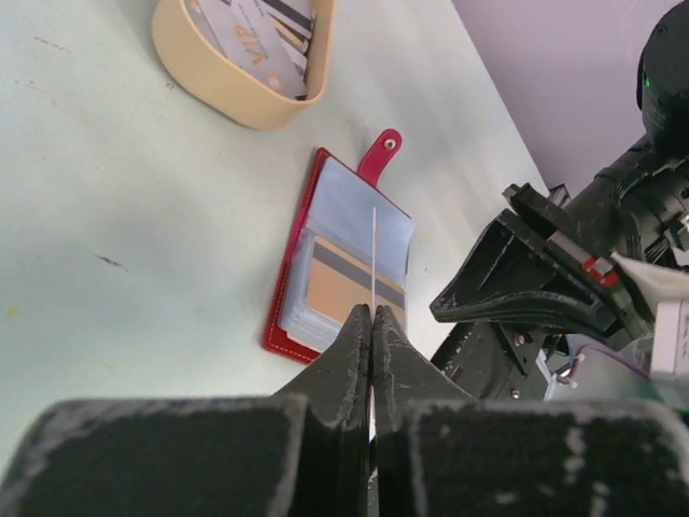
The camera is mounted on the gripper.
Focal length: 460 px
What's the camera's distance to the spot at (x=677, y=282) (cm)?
20.1 cm.

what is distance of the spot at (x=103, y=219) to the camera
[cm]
22.7 cm.

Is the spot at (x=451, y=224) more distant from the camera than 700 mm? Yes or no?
No.

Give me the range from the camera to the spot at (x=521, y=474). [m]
0.029 m.

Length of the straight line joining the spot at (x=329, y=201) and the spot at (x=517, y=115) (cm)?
53.3 cm.

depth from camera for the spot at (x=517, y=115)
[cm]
72.7 cm.

